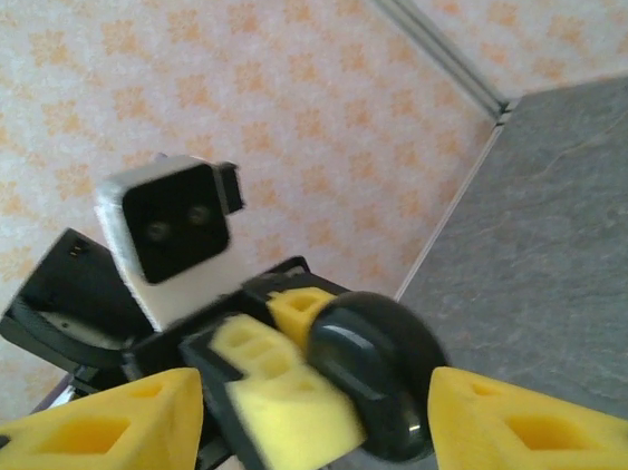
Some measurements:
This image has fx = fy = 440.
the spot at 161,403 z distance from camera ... 74 mm
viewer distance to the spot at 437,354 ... 114 mm
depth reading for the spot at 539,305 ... 522 mm
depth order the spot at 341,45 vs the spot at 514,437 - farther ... The spot at 341,45
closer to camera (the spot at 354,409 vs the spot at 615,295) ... The spot at 354,409
